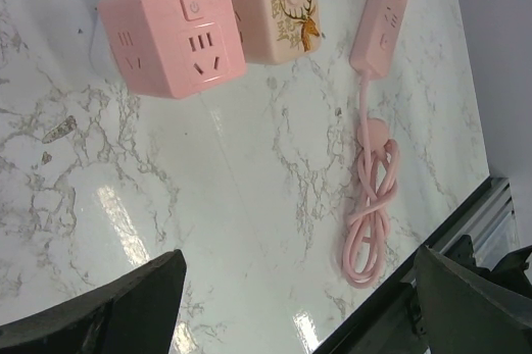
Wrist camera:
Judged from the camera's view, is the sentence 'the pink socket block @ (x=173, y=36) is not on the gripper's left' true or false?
false

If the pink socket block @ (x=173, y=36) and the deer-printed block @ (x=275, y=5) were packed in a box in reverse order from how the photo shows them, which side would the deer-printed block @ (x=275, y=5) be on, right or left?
left

